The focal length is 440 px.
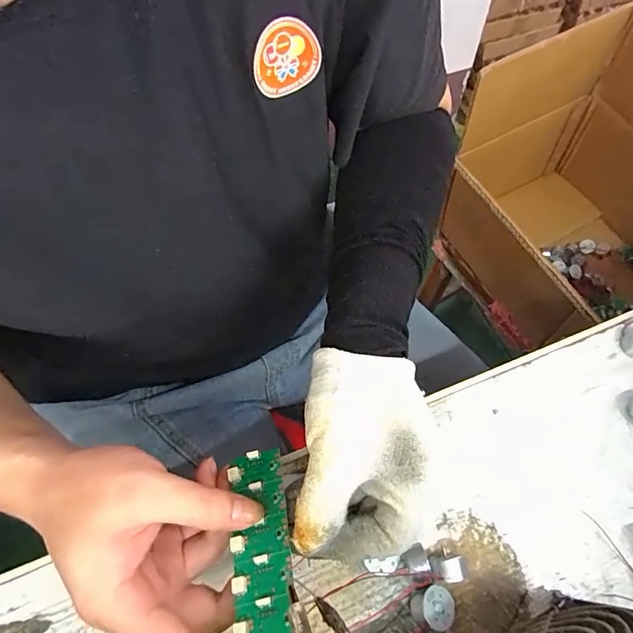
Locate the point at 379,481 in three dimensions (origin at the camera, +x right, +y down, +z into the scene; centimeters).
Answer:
(3.2, 8.5, 21.7)

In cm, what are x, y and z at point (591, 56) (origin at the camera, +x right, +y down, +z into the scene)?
(39.9, -37.3, 64.4)

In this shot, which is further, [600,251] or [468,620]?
[600,251]

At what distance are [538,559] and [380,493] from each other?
5.51 inches

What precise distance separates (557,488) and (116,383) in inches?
15.30

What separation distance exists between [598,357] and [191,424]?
359mm

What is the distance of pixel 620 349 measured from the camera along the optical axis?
0.331 metres

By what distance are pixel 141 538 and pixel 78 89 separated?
8.49 inches

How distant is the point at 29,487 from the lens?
232mm

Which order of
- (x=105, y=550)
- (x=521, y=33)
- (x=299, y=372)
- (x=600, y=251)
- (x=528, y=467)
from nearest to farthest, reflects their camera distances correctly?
(x=105, y=550), (x=528, y=467), (x=299, y=372), (x=600, y=251), (x=521, y=33)

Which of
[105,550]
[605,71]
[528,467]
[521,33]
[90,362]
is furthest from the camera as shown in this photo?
[521,33]

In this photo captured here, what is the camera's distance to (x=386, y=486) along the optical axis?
0.216 metres

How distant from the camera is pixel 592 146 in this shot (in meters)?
0.721

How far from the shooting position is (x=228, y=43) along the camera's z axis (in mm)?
231

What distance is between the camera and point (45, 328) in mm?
330

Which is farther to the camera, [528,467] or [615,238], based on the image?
[615,238]

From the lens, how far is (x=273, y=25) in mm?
233

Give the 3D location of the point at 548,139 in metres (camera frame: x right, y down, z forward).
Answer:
(0.392, -0.294, 0.742)

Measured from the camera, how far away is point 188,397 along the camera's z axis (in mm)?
419

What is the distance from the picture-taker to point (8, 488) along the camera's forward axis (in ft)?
0.789

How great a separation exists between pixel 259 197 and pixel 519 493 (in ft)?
0.898

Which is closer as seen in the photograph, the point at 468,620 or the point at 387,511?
the point at 387,511

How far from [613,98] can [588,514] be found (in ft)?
2.134
